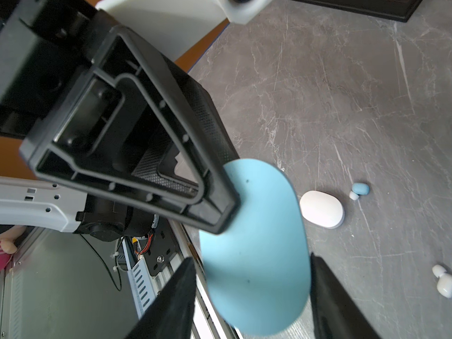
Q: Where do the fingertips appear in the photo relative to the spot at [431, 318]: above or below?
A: The fingertips appear above the spot at [431, 318] in the photo.
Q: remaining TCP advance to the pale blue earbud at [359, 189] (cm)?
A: 19.2cm.
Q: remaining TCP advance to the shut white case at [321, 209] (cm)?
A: 18.1cm.
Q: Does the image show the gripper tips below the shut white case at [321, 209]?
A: Yes.
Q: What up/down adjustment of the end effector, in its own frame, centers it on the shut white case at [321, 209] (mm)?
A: It's 137mm down.
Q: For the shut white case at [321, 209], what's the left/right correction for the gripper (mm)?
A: Approximately 91mm to the right.
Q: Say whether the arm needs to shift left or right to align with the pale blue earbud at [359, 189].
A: Easy: right.
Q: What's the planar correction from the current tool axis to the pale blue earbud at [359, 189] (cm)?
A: Shift 14.2cm to the right and 11.4cm down.
